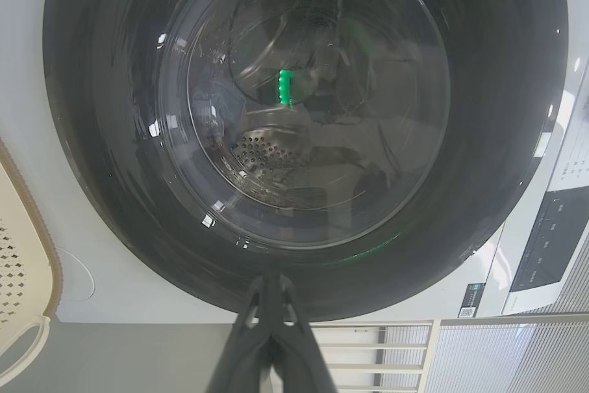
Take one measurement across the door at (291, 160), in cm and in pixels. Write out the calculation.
Actual size ≈ 44.7 cm
Edge pixels: (69, 160), (538, 160)
Size in the image = 538 − 69 = 469 px
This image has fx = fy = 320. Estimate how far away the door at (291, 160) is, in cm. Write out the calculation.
Distance from the camera = focal length × actual size ÷ size in the image = 320 × 44.7 ÷ 469 = 30.5 cm
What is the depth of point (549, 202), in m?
0.348
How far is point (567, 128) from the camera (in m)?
0.305
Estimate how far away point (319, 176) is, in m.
0.356
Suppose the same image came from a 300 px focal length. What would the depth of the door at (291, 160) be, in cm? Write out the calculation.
Distance from the camera = focal length × actual size ÷ size in the image = 300 × 44.7 ÷ 469 = 28.6 cm
